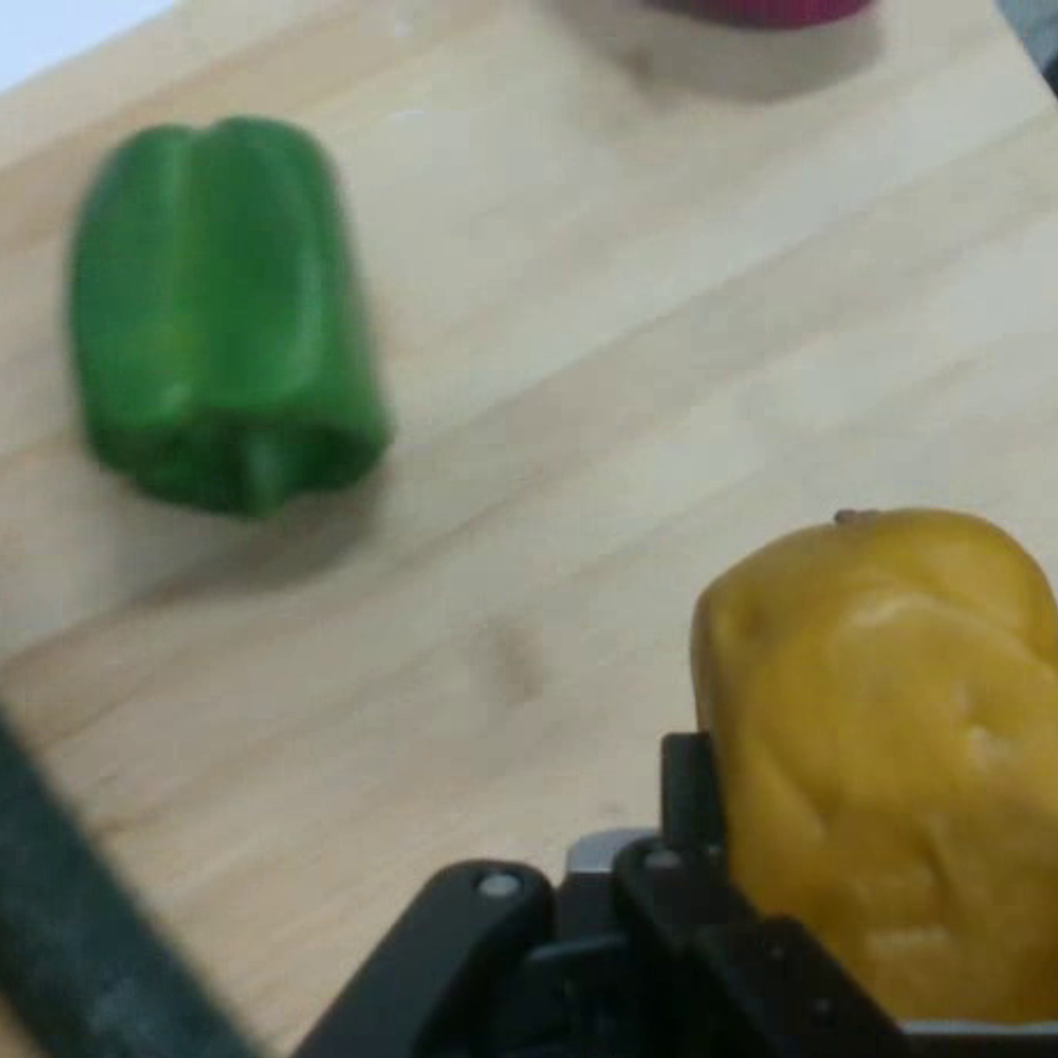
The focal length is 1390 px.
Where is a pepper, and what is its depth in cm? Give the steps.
Pixel: (222, 315)
Endpoints: (173, 125), (255, 516)
Size in the image = √((255 − 173)² + (516 − 125)²) = 400 px
Physical size ≈ 9.1 cm
Distance = focal length × physical size ÷ size in the image = 1390 × 9.1 ÷ 400 = 31.6 cm
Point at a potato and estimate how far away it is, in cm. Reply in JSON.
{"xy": [911, 765], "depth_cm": 14.7}
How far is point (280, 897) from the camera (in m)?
0.334
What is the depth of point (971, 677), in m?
0.152
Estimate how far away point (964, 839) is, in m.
0.145
